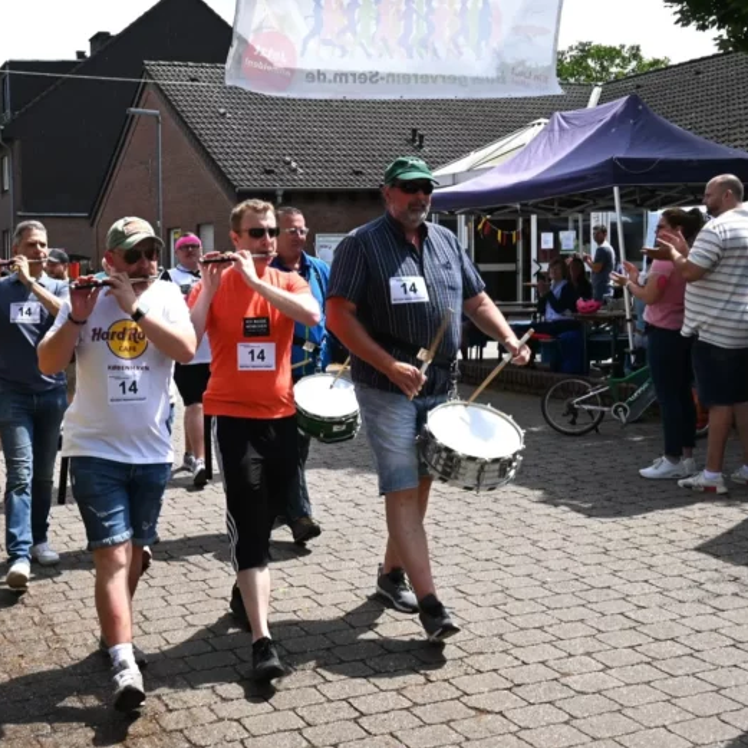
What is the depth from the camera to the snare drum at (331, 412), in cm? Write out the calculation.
Edge pixels: (326, 372), (327, 443)
Actual span parallel to the image plane ≈ 31.6 cm
Apparent span = √((327 − 326)² + (443 − 372)²) = 71 px
Focal length ≈ 1180 px
Depth = focal length × actual span ÷ apparent span = 1180 × 31.6 ÷ 71 = 525.2 cm
